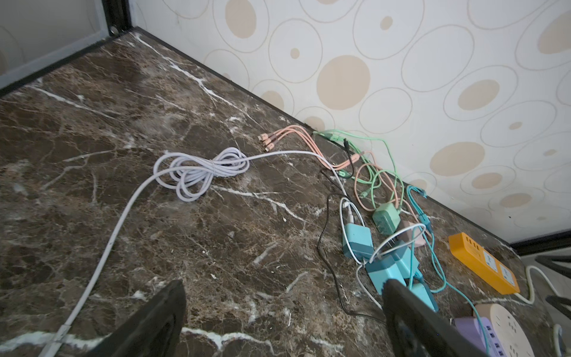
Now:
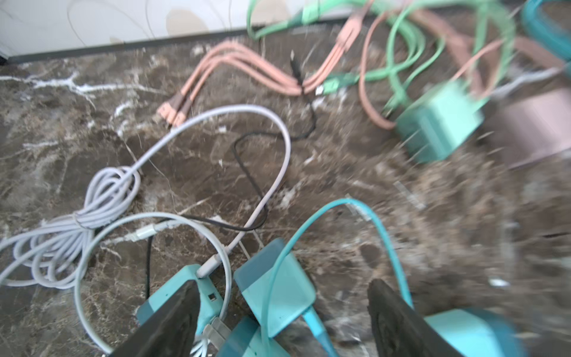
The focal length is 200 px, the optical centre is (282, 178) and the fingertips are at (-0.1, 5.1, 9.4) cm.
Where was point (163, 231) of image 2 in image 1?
[253, 197]
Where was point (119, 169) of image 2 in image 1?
[240, 153]
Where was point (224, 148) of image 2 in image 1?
[291, 173]
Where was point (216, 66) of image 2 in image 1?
[291, 132]
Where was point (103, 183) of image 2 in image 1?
[228, 154]
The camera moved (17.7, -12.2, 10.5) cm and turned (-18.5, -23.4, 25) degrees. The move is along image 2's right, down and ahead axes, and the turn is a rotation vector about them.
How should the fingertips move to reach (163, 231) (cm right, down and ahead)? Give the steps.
In image 1: (253, 197)
Lens distortion: small
Without the rotation = (253, 197) rotated by (18.5, 23.4, -25) degrees = (331, 125)
Parallax in x = 331 - 163 = 168 px
Pixels from centre = 331 - 282 = 49 px
Depth = (focal length × move right - pixels from centre × move ahead) / parallax = (200 × 17.7 - 49 × 10.5) / 168 = (3540 - 514.5) / 168 = 3025.5 / 168 = 18.0 cm
Right of the camera ≈ -10.8 cm
Down from the camera ≈ 4.4 cm
Offset = (right, down, depth) - fingertips = (-10.8, 4.4, 18.0) - (-0.1, 5.1, 9.4) = (-10.7, -0.7, 8.6) cm
Between the fingers? no
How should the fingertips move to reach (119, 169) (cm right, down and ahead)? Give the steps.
In image 1: (240, 153)
Lens distortion: small
Without the rotation = (240, 153) rotated by (18.5, 23.4, -25) degrees = (299, 88)
Parallax in x = 299 - 119 = 180 px
Pixels from centre = 299 - 282 = 17 px
Depth = (focal length × move right - pixels from centre × move ahead) / parallax = (200 × 17.7 - 17 × 10.5) / 180 = (3540 - 178.5) / 180 = 3361.5 / 180 = 18.7 cm
Right of the camera = (x - centre x) × depth / focal length = (119 - 282) × 18.7 / 200 = -15.2 cm
Down from the camera = (y - centre y) × depth / focal length = (169 - 178) × 18.7 / 200 = -0.8 cm
Offset = (right, down, depth) - fingertips = (-15.2, -0.8, 18.7) - (-0.1, 5.1, 9.4) = (-15.1, -5.9, 9.3) cm
Between the fingers? no
